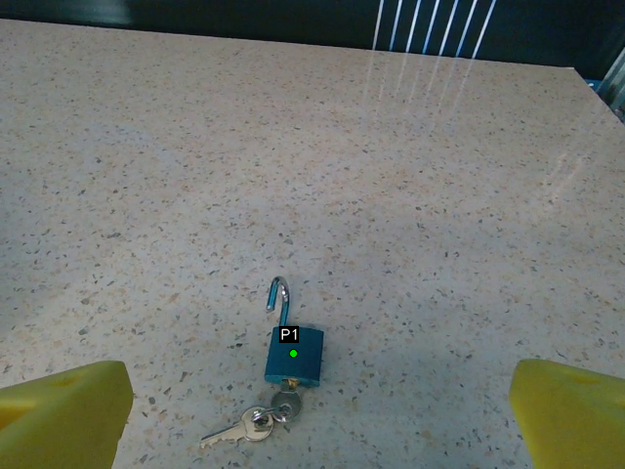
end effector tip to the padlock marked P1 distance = 80 mm
